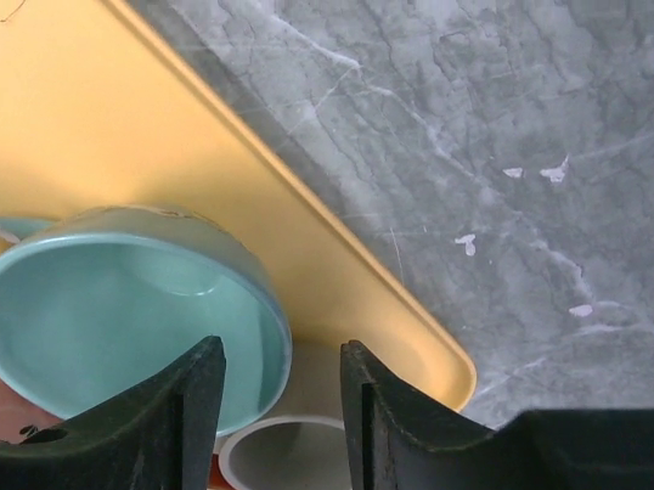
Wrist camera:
* **the teal cup located at (102, 294) distance (gripper tips):** 3.1 inches
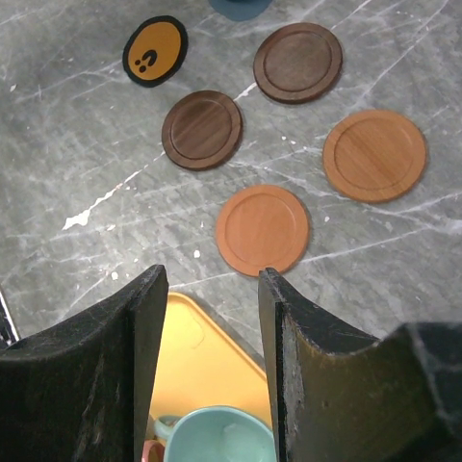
* **the orange coaster located at (263, 221) distance (gripper tips):** 8.6 inches
